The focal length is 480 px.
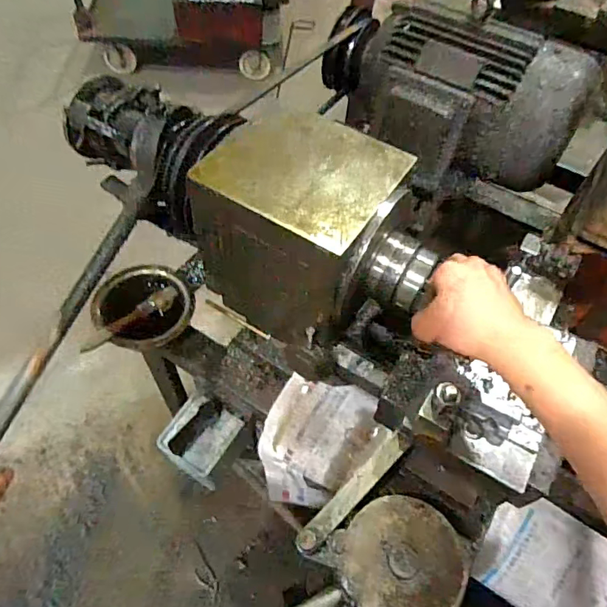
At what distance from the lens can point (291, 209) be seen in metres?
0.437

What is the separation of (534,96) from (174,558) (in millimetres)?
1220

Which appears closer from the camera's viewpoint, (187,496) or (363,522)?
(363,522)

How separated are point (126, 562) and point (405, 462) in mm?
1138

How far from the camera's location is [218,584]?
117.0 centimetres

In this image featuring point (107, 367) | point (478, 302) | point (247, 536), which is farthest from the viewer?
point (107, 367)

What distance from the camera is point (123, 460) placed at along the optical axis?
134.2cm

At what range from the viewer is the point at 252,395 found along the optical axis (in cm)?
66.6

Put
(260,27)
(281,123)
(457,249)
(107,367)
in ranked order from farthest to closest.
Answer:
(260,27) → (107,367) → (457,249) → (281,123)

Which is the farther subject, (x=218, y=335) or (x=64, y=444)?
(x=64, y=444)

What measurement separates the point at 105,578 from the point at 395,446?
116.7 centimetres

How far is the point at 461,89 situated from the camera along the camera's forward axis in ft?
2.042

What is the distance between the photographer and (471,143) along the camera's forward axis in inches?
25.59

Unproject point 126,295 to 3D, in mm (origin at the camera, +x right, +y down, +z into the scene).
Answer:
(-250, -12, 680)

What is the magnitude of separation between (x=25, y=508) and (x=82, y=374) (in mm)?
364

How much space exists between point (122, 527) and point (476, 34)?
137.3cm

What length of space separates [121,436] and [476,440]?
1.180m

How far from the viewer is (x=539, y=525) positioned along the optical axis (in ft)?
1.767

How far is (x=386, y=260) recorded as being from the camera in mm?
469

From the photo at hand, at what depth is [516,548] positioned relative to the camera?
1.771 ft

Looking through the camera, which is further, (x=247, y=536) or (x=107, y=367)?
(x=107, y=367)

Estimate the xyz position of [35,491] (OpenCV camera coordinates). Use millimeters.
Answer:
(-690, 483, 1237)

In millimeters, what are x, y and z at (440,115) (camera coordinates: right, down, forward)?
(175, -240, 613)
